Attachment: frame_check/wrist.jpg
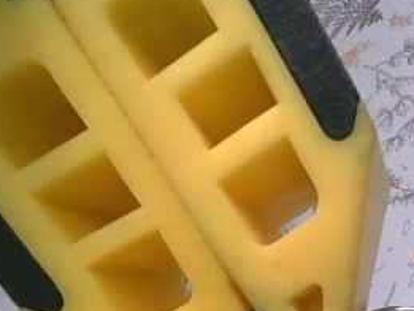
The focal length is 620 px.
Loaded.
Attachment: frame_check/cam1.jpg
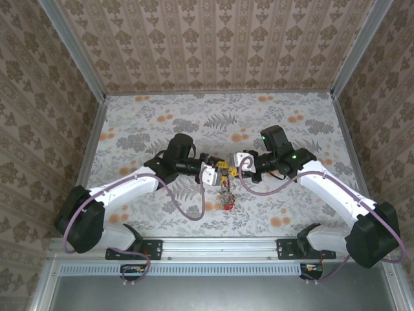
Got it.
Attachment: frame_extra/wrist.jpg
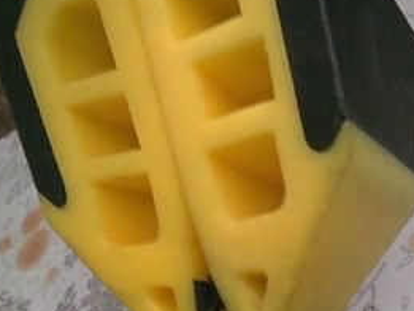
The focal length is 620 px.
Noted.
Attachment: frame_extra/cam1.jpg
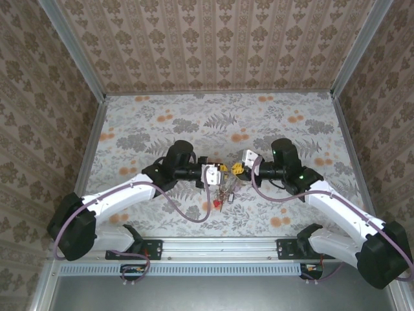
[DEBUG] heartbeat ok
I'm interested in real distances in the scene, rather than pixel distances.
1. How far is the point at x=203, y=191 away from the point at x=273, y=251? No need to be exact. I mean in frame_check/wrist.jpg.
approximately 11mm
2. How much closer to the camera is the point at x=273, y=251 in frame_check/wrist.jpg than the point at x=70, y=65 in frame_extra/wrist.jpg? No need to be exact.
21mm
